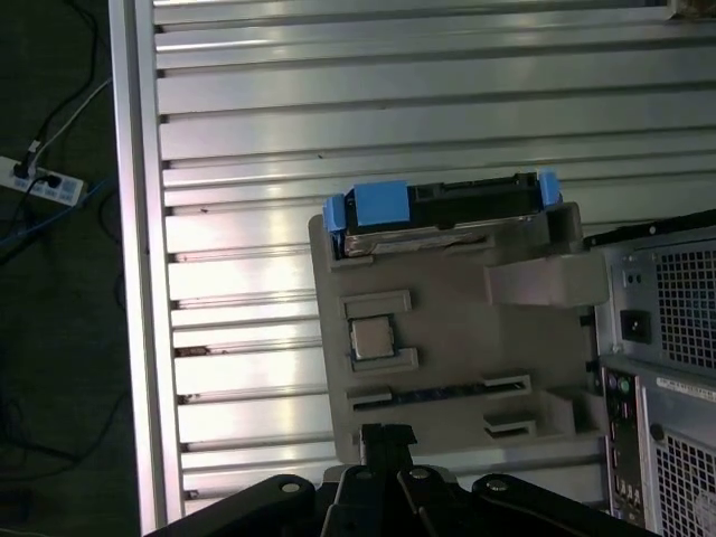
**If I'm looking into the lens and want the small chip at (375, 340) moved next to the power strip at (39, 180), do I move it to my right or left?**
right

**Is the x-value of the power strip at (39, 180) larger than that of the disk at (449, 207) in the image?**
no

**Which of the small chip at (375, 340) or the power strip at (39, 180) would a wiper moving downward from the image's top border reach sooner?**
the power strip

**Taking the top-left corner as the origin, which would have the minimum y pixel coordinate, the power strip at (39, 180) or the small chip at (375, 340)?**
the power strip

